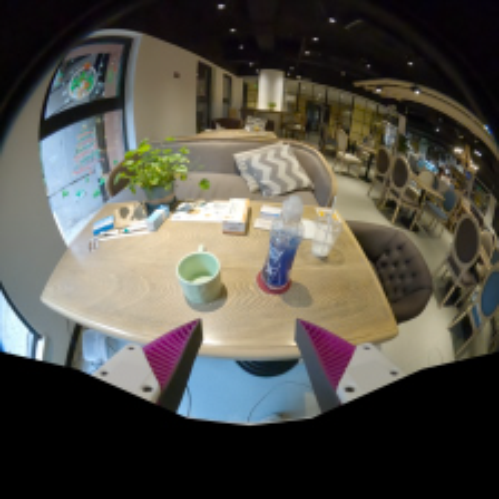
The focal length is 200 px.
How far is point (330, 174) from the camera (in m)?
1.229
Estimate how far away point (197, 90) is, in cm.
297.4
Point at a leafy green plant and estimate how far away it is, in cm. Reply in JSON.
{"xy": [148, 168], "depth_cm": 60.8}
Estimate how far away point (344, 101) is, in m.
4.215
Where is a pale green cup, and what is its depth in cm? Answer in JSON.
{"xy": [199, 275], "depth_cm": 48.6}
